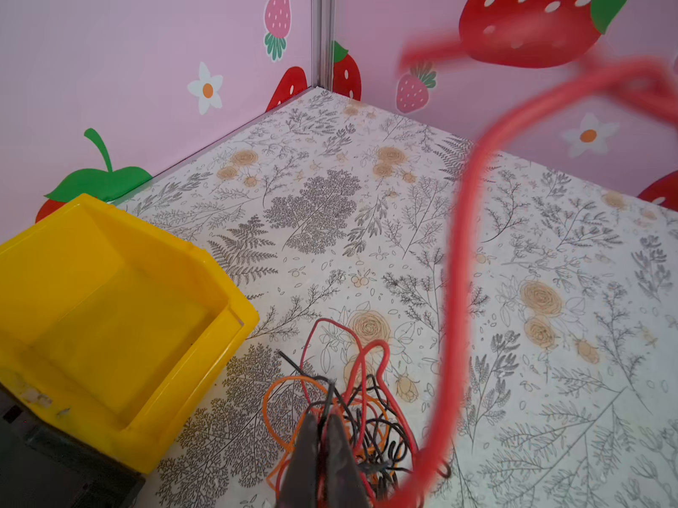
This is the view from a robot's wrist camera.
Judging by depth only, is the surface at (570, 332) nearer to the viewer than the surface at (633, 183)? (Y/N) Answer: Y.
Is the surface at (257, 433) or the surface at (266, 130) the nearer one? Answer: surface at (257, 433)
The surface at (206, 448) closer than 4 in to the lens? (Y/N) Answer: N.
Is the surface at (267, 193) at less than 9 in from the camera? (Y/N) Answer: N.
